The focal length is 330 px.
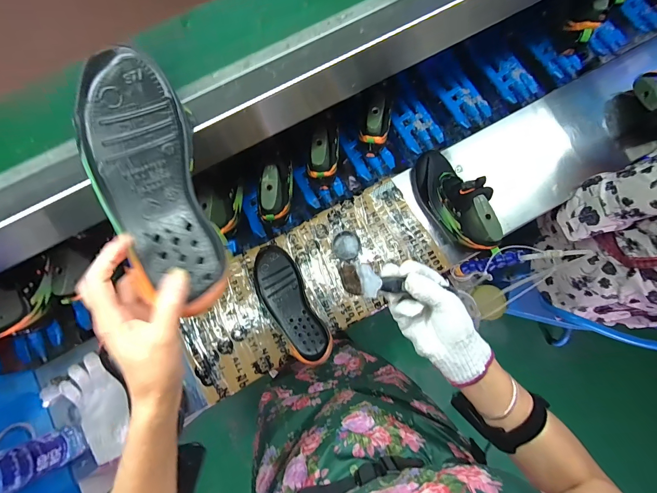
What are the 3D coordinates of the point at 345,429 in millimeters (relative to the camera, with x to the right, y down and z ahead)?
(22, 236, 424)

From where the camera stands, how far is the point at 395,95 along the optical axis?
0.756 m

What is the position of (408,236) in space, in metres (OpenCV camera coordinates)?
(0.172, -0.022, 0.708)

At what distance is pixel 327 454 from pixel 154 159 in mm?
395

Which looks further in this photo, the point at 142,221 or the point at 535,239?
the point at 535,239

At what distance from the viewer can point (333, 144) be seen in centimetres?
69.1

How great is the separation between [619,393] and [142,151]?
1.769 metres

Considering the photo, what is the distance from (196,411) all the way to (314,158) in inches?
21.69

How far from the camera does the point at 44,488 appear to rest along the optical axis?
1.881 feet

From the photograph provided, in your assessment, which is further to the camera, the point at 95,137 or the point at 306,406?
the point at 306,406

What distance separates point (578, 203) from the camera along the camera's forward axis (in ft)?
2.366

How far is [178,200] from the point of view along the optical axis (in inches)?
12.78

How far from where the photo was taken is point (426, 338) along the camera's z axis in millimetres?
391

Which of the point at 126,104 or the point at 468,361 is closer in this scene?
the point at 126,104

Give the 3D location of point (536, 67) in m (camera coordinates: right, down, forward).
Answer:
(0.544, -0.468, 0.856)

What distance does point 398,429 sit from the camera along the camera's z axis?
16.94 inches

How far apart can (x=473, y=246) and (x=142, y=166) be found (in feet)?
1.869

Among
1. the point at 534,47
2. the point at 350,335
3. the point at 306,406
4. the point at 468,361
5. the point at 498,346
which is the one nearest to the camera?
the point at 468,361

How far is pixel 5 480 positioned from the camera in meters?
0.499

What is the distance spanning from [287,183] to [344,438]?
473mm

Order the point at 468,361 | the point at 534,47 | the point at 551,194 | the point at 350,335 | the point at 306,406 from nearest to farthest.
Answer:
the point at 468,361 → the point at 306,406 → the point at 551,194 → the point at 534,47 → the point at 350,335

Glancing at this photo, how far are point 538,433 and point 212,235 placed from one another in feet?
1.398

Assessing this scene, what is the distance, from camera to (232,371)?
661 millimetres
